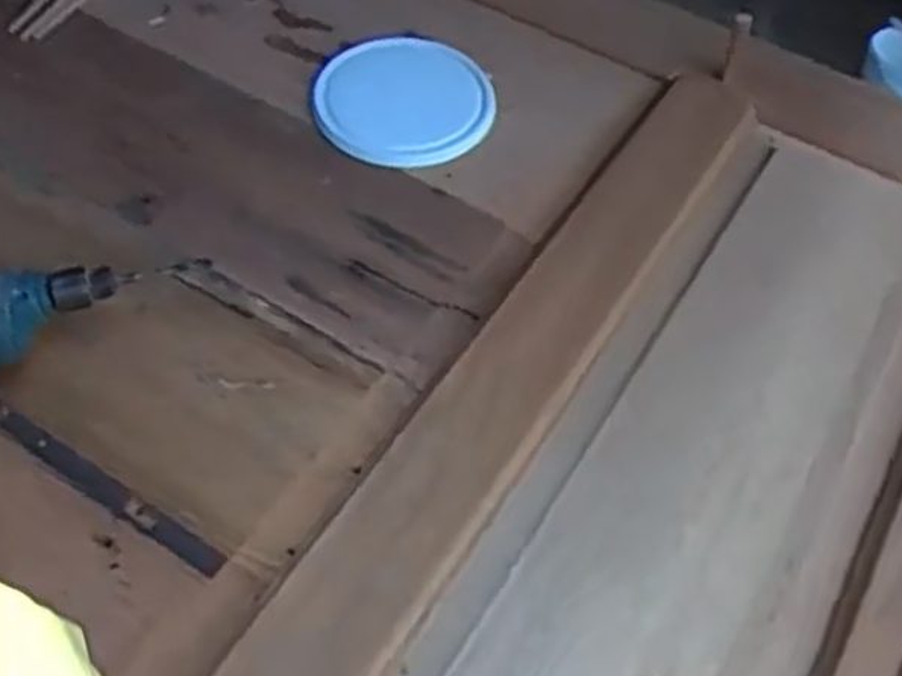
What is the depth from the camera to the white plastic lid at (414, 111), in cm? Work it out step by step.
Edges: (309, 103), (496, 103)
Actual span parallel to the image plane ≈ 18.5 cm
Span in pixels = 496 − 309 = 187 px
Focal length ≈ 1070 px
Distance from the camera = focal length × actual span ÷ span in pixels = 1070 × 18.5 ÷ 187 = 105.9 cm
